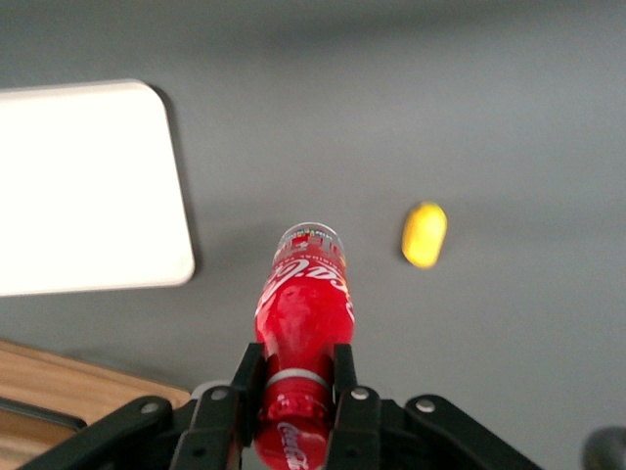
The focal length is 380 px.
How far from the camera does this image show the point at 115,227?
50.8 cm

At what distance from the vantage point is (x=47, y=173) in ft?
1.593

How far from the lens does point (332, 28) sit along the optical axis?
1.428 feet

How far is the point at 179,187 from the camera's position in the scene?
0.490 metres

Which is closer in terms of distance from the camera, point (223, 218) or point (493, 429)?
point (223, 218)

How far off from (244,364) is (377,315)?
0.445 m

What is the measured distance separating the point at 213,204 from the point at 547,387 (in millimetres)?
589

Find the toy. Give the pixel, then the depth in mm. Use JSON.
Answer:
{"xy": [424, 235], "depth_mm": 470}

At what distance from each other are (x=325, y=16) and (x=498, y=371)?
0.564m

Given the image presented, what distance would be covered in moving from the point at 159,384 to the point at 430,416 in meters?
0.598

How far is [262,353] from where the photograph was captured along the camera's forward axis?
0.470ft

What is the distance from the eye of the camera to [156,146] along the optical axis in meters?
0.474

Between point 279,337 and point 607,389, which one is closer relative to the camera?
point 279,337

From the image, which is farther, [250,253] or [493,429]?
[493,429]

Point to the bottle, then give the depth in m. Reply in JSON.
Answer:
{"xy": [303, 333], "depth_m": 0.156}

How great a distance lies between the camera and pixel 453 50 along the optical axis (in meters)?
0.443

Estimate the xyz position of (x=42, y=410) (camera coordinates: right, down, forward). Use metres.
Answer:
(-0.336, 0.214, 0.456)

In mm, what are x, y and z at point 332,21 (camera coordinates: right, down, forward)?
(17, -248, 433)

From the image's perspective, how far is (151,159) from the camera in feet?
1.571
